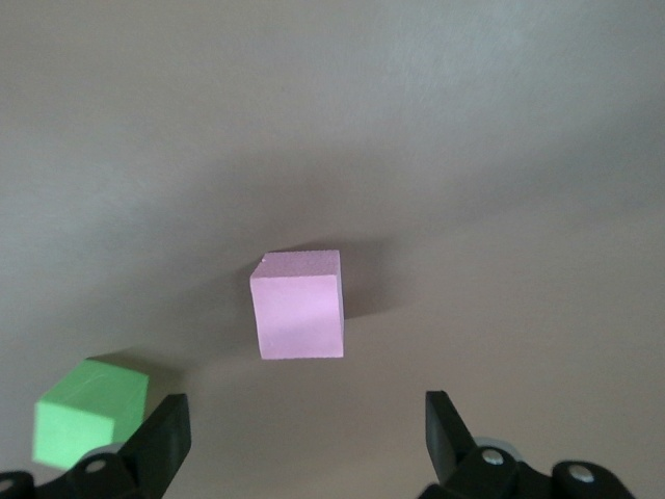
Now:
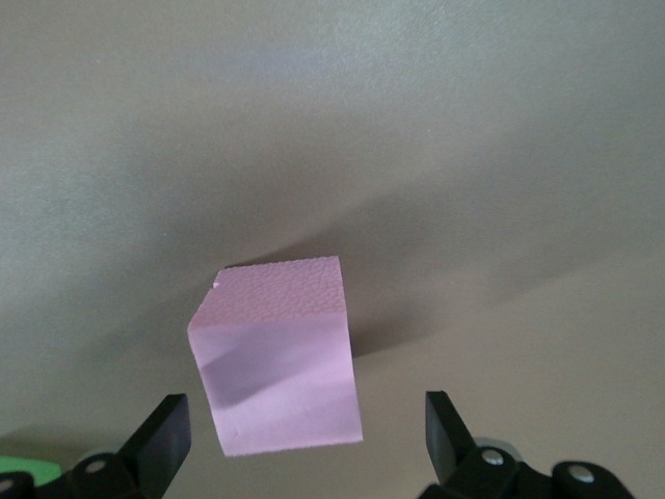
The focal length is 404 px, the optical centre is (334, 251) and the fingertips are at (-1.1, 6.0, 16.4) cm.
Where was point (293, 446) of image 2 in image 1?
[301, 356]
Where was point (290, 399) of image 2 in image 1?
[302, 325]
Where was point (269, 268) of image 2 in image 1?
[296, 254]
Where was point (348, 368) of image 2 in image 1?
[337, 309]
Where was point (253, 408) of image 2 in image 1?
[280, 329]
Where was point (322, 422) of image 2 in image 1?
[319, 342]
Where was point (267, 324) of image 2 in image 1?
[293, 279]
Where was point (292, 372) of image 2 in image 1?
[304, 308]
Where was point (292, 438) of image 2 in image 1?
[301, 351]
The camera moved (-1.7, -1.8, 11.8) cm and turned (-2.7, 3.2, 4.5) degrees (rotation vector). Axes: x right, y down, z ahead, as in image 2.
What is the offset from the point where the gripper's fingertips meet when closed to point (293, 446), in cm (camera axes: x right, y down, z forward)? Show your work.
Match in image 1: (301, 356)
Lens distortion: small
Corrected for the turn = (301, 356) rotated by (2.7, -3.2, -4.5) degrees = (286, 340)
Shift in y = 340 - 446 = -106 px
Pixels from centre = 340 - 251 = 89 px
Depth = (focal length * move down - pixels from centre * move ahead) / shift = (404 * (-1.8) - 89 * 11.8) / (-106) = (-727.2 - 1050.2) / (-106) = -1777.4 / (-106) = 16.8 cm
Right of the camera = (x - centre x) * depth / focal length = (293 - 334) * 16.8 / 404 = -1.7 cm
Down from the camera = (y - centre y) * depth / focal length = (446 - 251) * 16.8 / 404 = 8.1 cm
Offset = (right, down, depth) - fingertips = (-1.7, 8.1, 16.8) - (-1.1, 6.0, 16.4) = (-0.6, 2.1, 0.4) cm
Between the fingers? no
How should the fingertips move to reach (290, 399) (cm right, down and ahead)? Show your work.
Match in image 1: (302, 325)
Lens distortion: small
Corrected for the turn = (302, 325) rotated by (2.7, -3.2, -4.5) degrees = (285, 309)
Shift in y = 309 - 399 = -90 px
Pixels from centre = 309 - 251 = 58 px
Depth = (focal length * move down - pixels from centre * move ahead) / shift = (404 * (-1.8) - 58 * 11.8) / (-90) = (-727.2 - 684.4) / (-90) = -1411.6 / (-90) = 15.7 cm
Right of the camera = (x - centre x) * depth / focal length = (290 - 334) * 15.7 / 404 = -1.7 cm
Down from the camera = (y - centre y) * depth / focal length = (399 - 251) * 15.7 / 404 = 5.8 cm
Offset = (right, down, depth) - fingertips = (-1.7, 5.8, 15.7) - (-1.1, 6.0, 16.4) = (-0.6, -0.2, -0.7) cm
Between the fingers? yes
